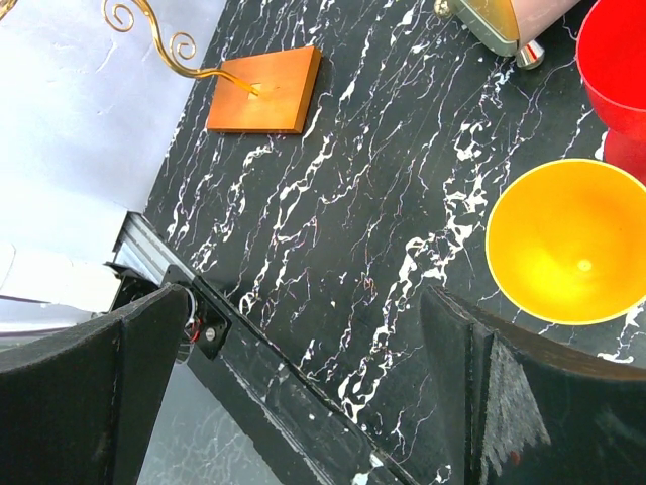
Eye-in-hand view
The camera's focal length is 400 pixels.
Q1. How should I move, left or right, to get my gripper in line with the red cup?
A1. Going by the photo, right.

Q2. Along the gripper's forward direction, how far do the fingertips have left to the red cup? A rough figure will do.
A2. Close to 15 centimetres.

